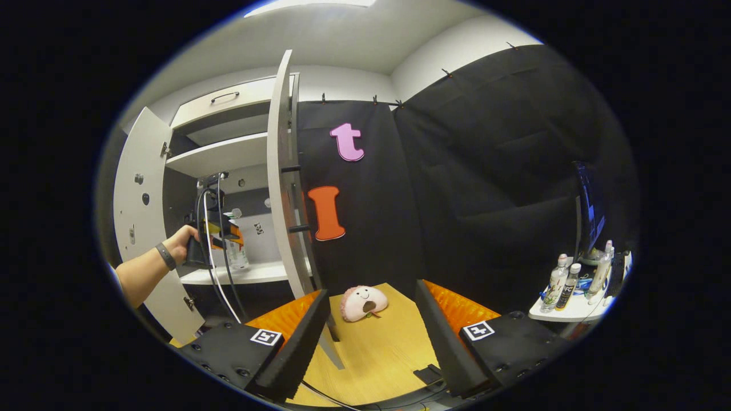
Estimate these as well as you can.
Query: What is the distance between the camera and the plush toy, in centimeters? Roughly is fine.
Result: 75 cm.
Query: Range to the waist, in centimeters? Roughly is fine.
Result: I don't see any waist in this image.
